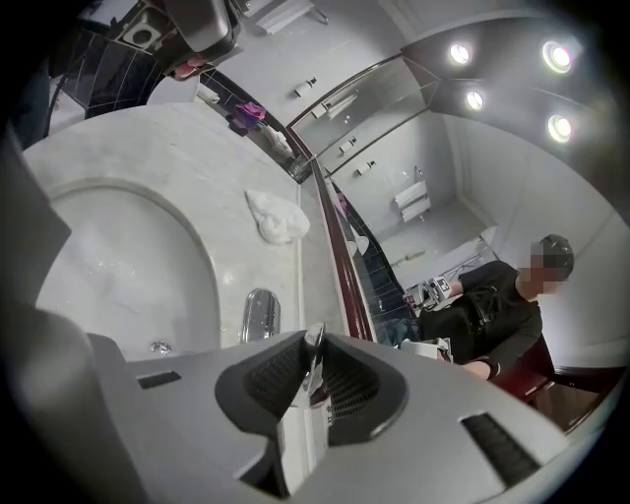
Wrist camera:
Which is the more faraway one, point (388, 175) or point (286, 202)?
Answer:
point (388, 175)
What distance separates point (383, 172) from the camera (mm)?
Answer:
1177
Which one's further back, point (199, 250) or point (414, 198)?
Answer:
point (414, 198)
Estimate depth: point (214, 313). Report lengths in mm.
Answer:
164
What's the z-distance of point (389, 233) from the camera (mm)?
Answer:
1713
